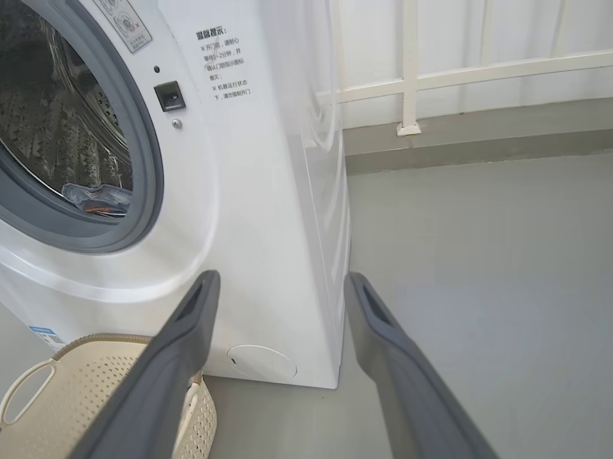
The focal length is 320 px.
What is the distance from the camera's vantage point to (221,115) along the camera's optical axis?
0.231 m

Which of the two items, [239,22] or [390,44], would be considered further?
[390,44]

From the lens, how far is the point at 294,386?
500 mm

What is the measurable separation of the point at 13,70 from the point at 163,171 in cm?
40.7

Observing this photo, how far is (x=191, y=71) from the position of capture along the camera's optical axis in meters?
0.214

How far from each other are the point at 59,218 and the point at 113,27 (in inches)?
12.09

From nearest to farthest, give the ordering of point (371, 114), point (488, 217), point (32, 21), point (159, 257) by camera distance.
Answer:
point (159, 257) < point (32, 21) < point (488, 217) < point (371, 114)

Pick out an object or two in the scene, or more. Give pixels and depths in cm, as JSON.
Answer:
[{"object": "white railing", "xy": [501, 67], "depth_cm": 90.8}]

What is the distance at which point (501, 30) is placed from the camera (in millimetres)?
884

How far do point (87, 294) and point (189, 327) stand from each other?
0.467 m

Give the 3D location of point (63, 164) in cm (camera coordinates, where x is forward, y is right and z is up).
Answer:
(48.5, -41.7, 11.2)

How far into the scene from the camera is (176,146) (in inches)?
10.80

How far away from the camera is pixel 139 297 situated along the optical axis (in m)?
0.405

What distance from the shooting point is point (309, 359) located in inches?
16.73

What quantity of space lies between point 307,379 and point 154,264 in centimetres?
27.5

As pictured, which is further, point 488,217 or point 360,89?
point 360,89

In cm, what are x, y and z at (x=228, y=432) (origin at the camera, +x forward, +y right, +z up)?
(45.6, -11.6, -30.9)

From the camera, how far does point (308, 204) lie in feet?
0.995
